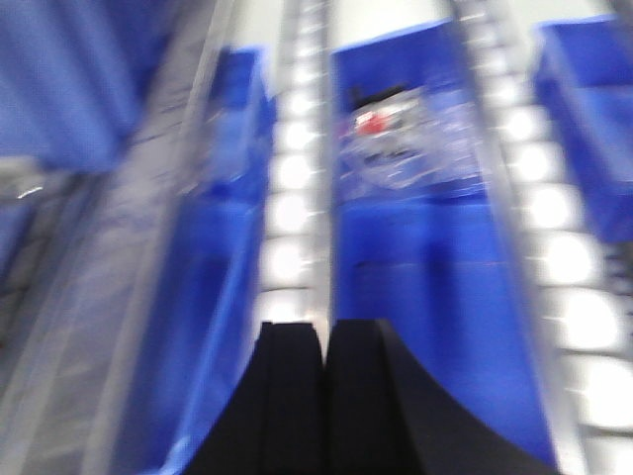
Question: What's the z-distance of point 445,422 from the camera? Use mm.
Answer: 73 millimeters

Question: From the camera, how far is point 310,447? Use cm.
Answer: 7.7 centimeters

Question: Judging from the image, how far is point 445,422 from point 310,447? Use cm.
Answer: 2.1 centimeters

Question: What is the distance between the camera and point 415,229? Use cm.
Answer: 82.6 centimeters

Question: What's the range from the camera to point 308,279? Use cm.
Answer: 31.9 centimeters

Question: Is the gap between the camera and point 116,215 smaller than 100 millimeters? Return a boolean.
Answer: false

